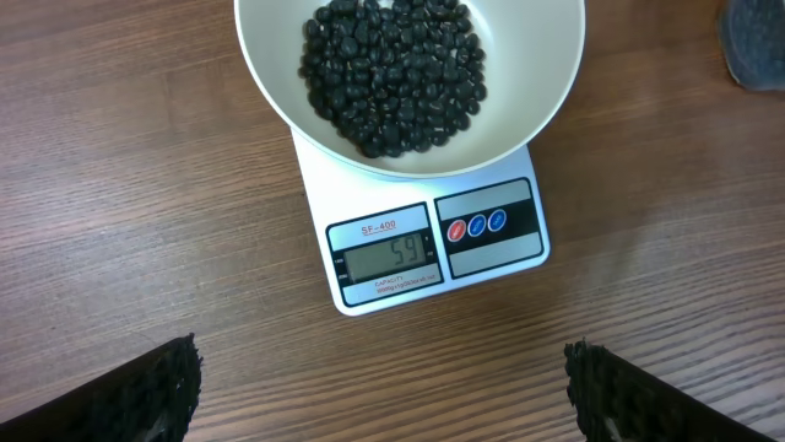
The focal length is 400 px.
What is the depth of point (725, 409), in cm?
29.5
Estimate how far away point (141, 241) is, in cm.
26.5
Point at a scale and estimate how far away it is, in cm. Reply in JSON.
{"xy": [421, 237], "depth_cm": 26.2}
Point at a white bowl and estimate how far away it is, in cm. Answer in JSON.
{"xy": [530, 31], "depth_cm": 22.5}
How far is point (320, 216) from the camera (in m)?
0.255
